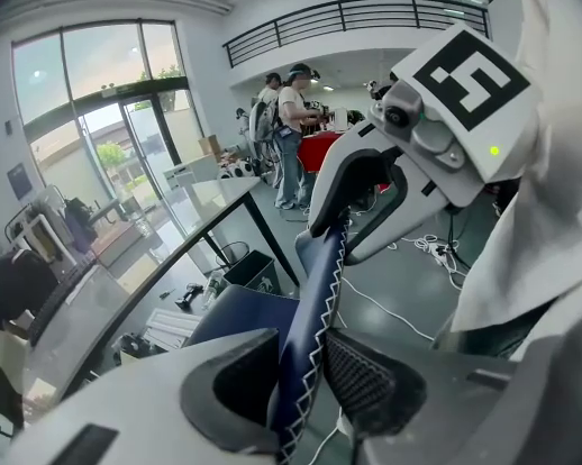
> What's the distance to point (316, 198) from the camera position? Tell me briefly.
Roughly 154 mm from the viewpoint.
> Along the viewing direction, how far away is point (207, 285)? Tell me briefly.
Around 1193 mm.
> Going by depth from the camera, is point (227, 107) the nearer one relative to point (194, 285)?
Nope.
> For this image, determine the depth of point (191, 303). Tell me briefly.
Its depth is about 1156 mm.
> Quick one: depth of point (190, 167)? Tell me briefly.
Its depth is about 2656 mm.
